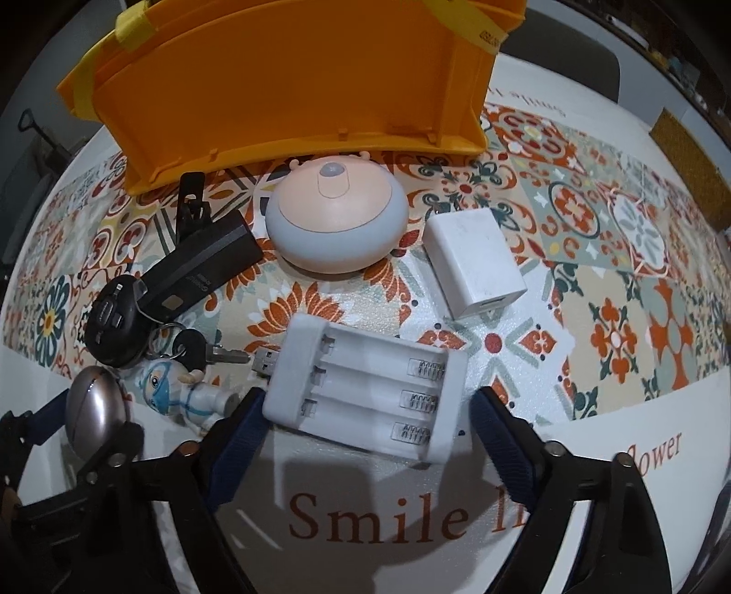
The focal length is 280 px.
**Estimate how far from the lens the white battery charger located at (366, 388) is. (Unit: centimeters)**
about 10.6 centimeters

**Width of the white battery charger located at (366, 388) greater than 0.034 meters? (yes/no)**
yes

